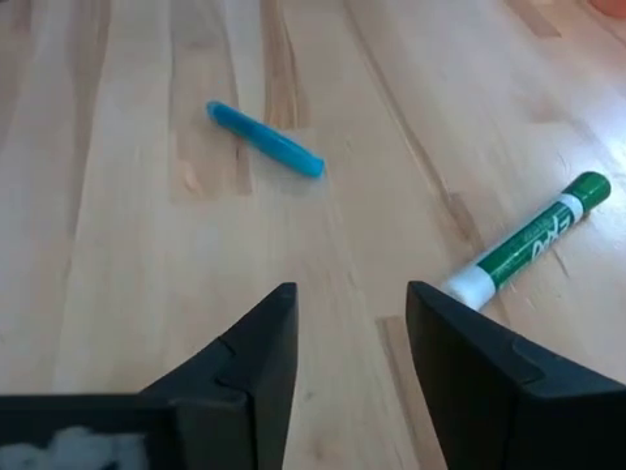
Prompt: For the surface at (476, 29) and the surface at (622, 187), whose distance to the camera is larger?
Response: The surface at (476, 29).

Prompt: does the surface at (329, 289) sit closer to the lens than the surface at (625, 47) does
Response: Yes.

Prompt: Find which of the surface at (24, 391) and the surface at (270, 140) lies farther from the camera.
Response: The surface at (270, 140).

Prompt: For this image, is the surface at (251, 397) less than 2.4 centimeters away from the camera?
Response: No.

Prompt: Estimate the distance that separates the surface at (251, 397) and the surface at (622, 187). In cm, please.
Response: About 26.2 centimeters.

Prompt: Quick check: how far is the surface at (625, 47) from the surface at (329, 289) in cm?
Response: About 32.4 centimeters.

